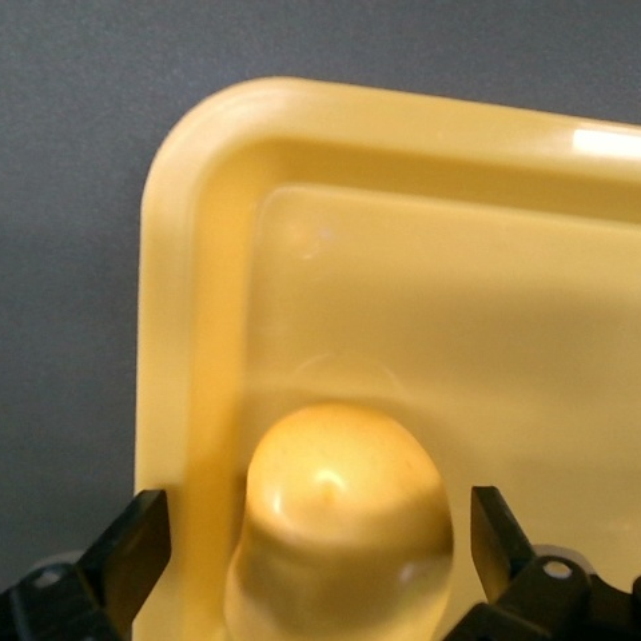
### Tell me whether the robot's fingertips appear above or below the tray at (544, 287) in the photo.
below

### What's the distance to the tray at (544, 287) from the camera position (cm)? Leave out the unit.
16.8

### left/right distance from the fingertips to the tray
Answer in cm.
right by 7.2

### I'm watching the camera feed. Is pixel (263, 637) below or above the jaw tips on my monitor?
below

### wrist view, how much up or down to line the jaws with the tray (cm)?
up by 7.4

